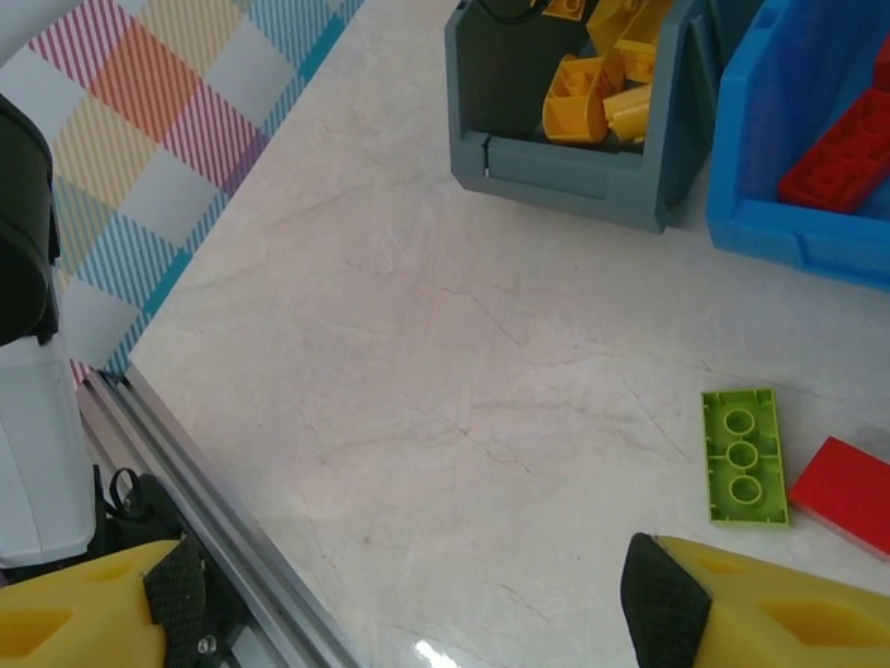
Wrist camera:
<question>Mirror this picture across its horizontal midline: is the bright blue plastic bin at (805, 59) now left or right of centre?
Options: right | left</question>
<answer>right</answer>
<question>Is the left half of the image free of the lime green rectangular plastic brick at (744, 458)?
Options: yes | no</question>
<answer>yes</answer>
